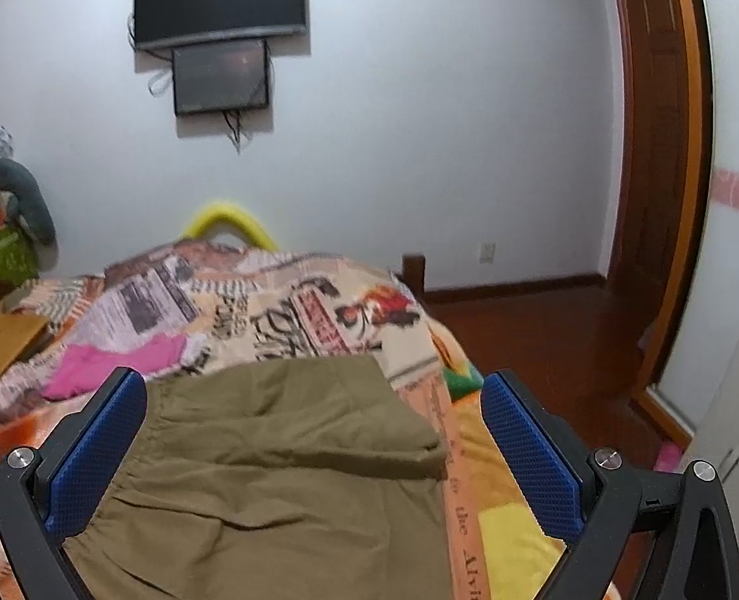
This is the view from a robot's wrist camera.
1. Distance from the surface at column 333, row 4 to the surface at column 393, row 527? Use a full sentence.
The distance of the surface at column 393, row 527 from the surface at column 333, row 4 is about 5.8 ft.
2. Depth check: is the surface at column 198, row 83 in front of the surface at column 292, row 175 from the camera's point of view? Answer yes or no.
Yes.
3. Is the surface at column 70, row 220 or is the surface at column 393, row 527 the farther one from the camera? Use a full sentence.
Of the surface at column 70, row 220 and the surface at column 393, row 527, the one farther from the camera is the surface at column 70, row 220.
